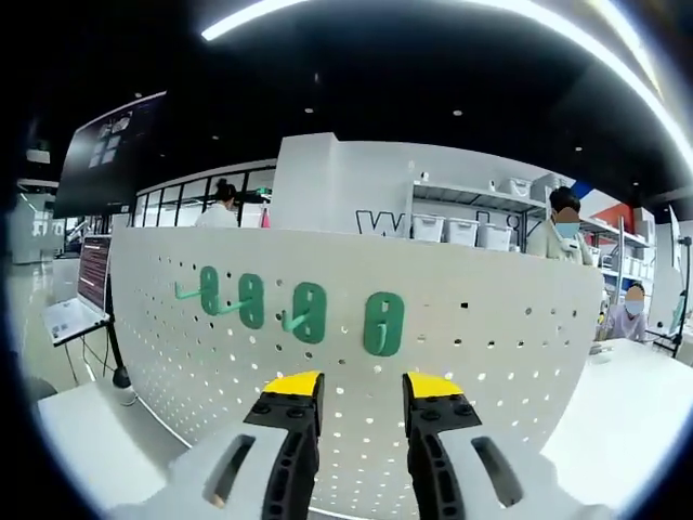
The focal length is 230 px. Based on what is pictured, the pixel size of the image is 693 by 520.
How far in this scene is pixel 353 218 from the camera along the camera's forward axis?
2664 mm

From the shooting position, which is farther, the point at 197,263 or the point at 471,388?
the point at 197,263

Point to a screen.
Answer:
(92, 277)

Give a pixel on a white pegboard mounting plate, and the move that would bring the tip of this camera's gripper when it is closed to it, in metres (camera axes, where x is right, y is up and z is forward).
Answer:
(476,358), offset (0.069, -0.008, 0.007)

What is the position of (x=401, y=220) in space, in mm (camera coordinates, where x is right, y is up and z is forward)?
(474, 530, 2586)

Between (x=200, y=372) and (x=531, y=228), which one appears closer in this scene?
(x=200, y=372)

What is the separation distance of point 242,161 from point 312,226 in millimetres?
2231

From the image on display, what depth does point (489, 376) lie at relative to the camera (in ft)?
0.438

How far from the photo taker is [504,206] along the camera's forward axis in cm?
218.0

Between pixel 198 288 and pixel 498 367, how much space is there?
0.852ft

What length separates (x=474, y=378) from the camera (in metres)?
0.136

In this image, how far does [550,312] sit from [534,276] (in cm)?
3.3

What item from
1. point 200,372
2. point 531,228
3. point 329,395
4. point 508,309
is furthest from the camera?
point 531,228

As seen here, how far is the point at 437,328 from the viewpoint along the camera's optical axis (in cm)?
13.9

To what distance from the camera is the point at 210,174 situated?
3.678 metres

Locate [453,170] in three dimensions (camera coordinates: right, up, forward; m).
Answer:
(1.131, 1.165, 2.458)

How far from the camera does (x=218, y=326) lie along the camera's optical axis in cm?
17.2

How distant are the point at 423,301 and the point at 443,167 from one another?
281.2 cm

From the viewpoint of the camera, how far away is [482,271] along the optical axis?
0.132 metres
